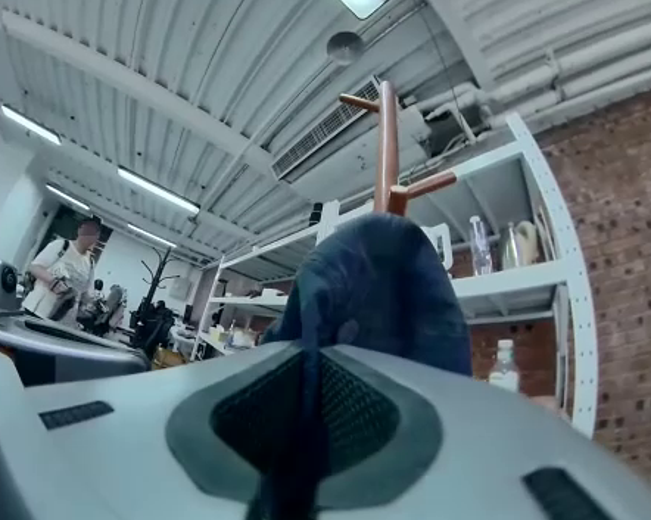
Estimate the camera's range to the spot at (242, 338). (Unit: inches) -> 77.7 in
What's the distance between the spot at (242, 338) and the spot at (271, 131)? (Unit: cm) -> 198.2 cm
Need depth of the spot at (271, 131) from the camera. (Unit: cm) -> 187.0 cm
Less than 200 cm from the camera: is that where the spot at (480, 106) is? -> yes
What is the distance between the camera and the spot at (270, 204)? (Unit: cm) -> 304.7 cm
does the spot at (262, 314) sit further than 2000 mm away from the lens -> yes
